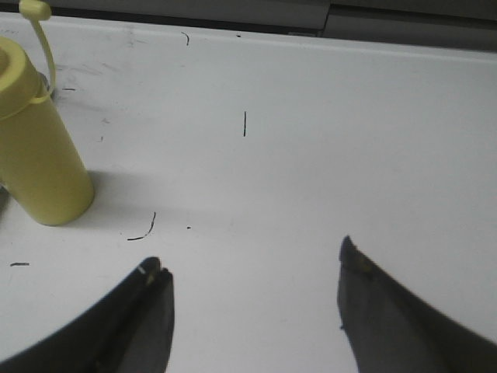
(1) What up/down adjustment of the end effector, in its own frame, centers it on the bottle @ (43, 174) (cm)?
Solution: 3 down
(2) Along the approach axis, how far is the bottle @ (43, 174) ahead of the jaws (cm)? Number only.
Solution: 18
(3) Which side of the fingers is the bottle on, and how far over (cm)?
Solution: 16 to the left
